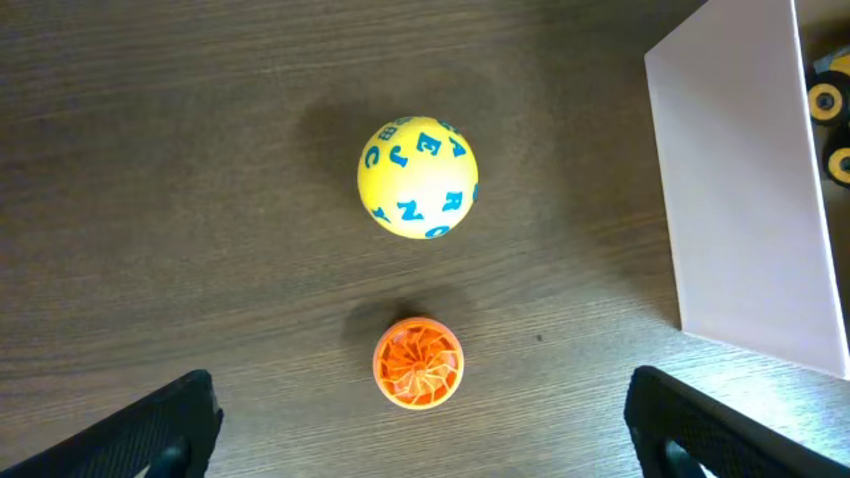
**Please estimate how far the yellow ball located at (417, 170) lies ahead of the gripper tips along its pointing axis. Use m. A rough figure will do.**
0.13 meters

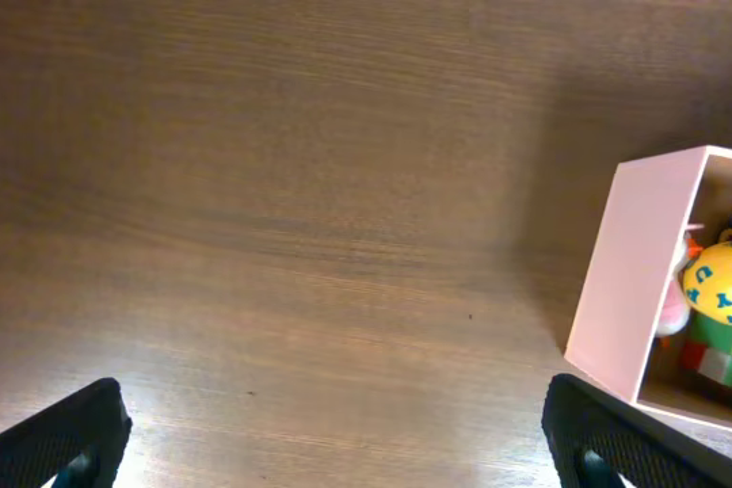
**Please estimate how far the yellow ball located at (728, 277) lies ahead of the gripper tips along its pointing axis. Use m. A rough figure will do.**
0.20 meters

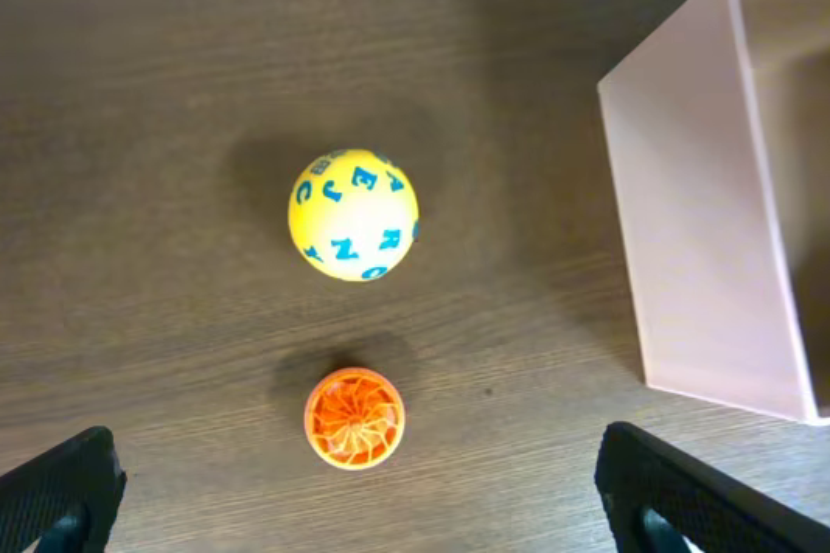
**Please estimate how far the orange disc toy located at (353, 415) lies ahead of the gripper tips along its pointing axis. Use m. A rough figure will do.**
0.13 meters

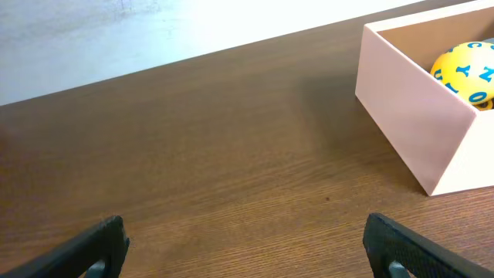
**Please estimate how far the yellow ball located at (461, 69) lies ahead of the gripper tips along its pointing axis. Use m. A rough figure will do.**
0.19 meters

